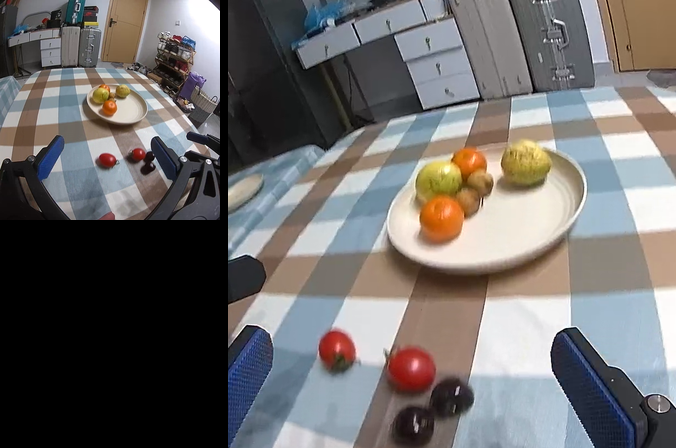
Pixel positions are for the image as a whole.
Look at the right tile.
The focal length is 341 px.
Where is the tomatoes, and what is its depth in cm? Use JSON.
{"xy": [410, 368], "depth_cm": 23.3}
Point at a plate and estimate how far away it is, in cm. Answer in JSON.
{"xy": [529, 223], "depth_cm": 34.6}
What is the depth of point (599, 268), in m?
0.271
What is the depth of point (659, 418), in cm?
6.1
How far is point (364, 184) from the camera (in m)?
0.565
